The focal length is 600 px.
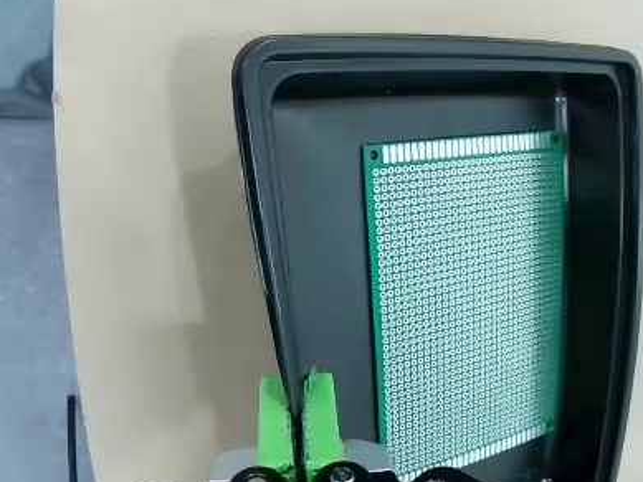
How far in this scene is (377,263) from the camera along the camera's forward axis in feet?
0.557

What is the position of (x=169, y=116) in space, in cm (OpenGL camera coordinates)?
(-4.3, 3.5, -16.4)

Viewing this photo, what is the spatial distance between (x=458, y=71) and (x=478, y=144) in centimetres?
3.1

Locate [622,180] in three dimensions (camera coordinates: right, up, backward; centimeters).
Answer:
(9.7, 1.9, -17.5)

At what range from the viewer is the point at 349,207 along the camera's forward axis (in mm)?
164

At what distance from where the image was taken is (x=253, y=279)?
18.1 centimetres

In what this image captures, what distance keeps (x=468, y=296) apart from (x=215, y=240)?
0.261 ft

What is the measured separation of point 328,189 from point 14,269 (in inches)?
38.40

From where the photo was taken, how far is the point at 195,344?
0.588 ft

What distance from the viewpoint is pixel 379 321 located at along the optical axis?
0.174m

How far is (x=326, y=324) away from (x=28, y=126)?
92.8 centimetres

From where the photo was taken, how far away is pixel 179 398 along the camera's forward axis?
0.595 feet

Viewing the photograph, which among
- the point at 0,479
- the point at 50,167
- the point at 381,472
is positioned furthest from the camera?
the point at 0,479

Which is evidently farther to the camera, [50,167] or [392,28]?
[50,167]

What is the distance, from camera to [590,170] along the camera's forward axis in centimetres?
18.3

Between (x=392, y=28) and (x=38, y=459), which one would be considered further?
(x=38, y=459)

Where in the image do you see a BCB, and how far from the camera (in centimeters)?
(468, 301), 18.4 centimeters

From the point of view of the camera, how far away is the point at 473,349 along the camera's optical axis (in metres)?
0.188
